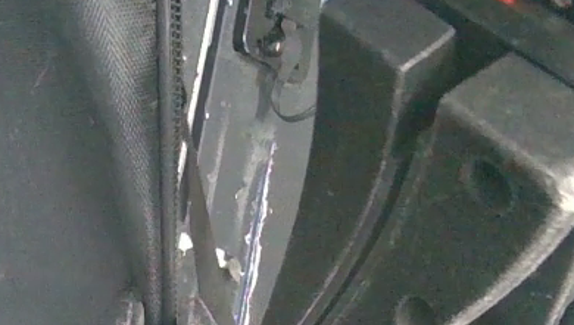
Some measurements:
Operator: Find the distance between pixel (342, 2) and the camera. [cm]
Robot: 10.6 centimeters
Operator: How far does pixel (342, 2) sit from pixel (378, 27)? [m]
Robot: 0.008 meters
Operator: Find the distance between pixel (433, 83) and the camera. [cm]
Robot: 10.2 centimeters
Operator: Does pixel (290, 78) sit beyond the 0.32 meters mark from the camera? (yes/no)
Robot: yes
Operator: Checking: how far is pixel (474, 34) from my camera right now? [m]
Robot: 0.098 meters
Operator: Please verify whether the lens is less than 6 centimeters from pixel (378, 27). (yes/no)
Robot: no
